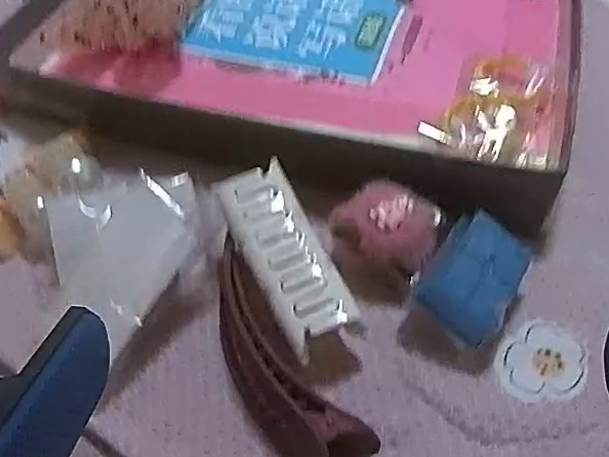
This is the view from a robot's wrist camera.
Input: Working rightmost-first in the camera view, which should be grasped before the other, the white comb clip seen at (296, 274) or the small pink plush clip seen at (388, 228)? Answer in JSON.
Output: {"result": "the small pink plush clip"}
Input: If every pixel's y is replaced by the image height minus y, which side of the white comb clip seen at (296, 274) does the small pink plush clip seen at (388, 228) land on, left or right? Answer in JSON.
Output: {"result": "right"}
